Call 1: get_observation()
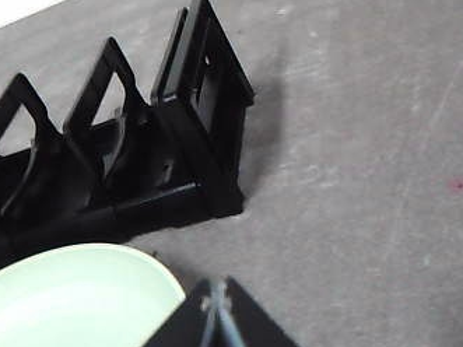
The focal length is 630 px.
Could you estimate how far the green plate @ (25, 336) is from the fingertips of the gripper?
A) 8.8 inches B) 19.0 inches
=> A)
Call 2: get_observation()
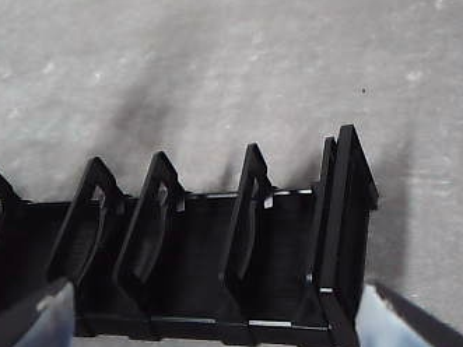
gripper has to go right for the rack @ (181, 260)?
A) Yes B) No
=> B)
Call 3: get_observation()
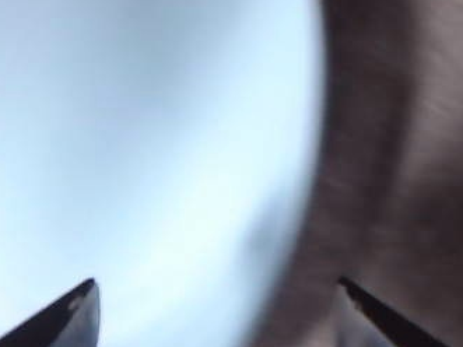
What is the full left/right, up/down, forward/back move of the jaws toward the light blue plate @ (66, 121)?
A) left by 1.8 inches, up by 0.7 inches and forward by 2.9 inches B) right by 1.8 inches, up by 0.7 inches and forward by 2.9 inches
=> A)
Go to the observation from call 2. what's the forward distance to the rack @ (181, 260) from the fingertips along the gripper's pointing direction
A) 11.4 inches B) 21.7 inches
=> A)
